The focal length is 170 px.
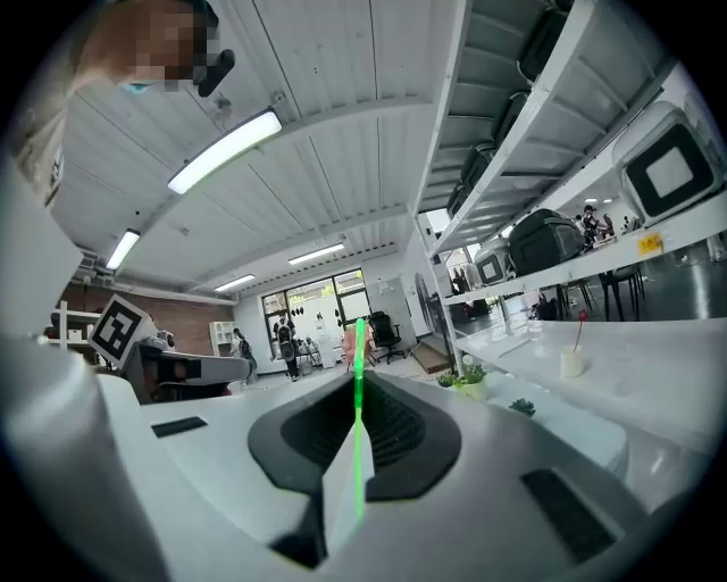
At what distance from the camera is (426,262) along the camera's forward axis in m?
4.728

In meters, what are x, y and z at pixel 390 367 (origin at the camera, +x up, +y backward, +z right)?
(-1.575, -3.166, 0.516)

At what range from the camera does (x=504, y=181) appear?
0.551 m

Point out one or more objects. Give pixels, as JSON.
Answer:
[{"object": "stick", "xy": [358, 410]}]

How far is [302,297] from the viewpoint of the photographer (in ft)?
15.758

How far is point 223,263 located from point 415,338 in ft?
16.094

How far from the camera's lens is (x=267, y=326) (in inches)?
182.28

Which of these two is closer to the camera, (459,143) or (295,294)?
(459,143)

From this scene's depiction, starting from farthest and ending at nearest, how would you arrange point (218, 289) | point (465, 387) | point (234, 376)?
point (218, 289) → point (465, 387) → point (234, 376)

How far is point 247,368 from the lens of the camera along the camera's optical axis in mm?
182

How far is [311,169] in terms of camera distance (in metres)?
1.876

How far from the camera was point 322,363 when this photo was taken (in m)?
4.373

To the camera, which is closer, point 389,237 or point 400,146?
point 400,146

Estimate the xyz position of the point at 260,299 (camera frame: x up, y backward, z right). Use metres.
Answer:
(-0.369, -4.804, -3.167)

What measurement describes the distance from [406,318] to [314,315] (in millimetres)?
2507

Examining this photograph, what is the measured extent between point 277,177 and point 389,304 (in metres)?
3.571

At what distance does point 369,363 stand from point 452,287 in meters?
3.048

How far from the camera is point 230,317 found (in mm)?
4767
